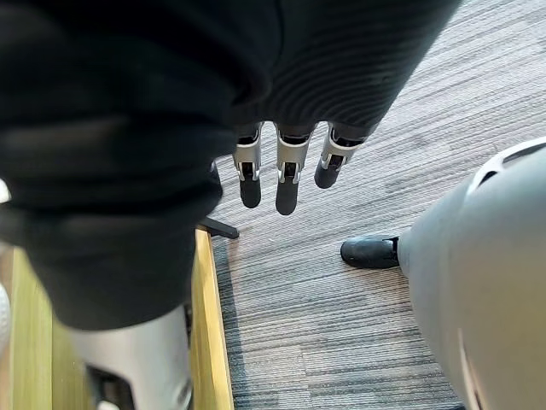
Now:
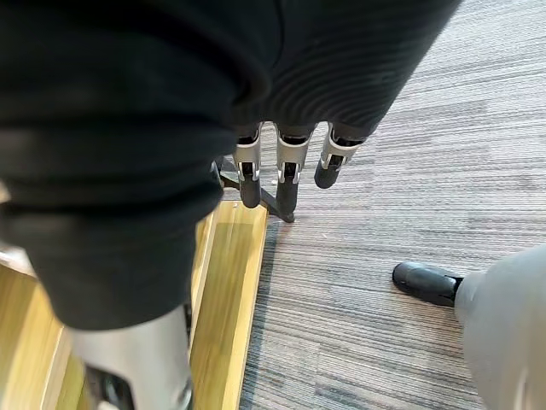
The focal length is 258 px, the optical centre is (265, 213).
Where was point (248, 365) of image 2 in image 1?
[237, 396]
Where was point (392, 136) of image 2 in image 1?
hidden
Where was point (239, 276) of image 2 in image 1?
[199, 308]
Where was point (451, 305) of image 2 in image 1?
[397, 264]
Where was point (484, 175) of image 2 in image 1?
[384, 145]
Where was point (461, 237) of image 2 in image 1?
[385, 203]
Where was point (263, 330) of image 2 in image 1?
[242, 354]
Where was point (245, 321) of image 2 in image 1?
[219, 353]
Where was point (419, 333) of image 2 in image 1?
[381, 299]
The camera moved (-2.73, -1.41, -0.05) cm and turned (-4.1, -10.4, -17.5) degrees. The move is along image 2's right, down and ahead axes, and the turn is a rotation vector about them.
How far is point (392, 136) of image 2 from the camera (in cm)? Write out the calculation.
Match in image 1: hidden, so can't triangulate
Estimated depth: about 60.1 cm
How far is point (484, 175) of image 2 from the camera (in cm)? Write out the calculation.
Match in image 1: (384, 145)
Lens distortion: small
Without the rotation = (384, 145) rotated by (4.1, 10.4, 17.5) degrees = (470, 168)
Disparity in x = 470 - 484 = -14 px
Pixels from centre = 470 - 265 = 205 px
Depth = (focal length * move right - pixels from centre * move ahead) / disparity = (258 * (-2.73) - 205 * (-0.05)) / (-14) = (-704.34 - (-10.25)) / (-14) = -694.09 / (-14) = 49.6 cm
